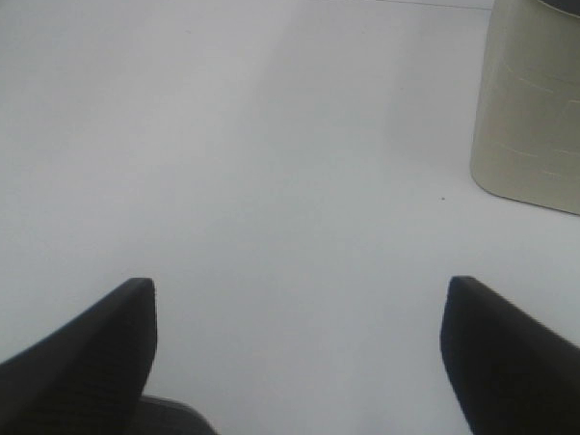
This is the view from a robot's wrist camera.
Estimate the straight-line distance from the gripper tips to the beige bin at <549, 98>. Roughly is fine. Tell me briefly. The beige bin at <549, 98> lies roughly 33 cm from the fingertips.
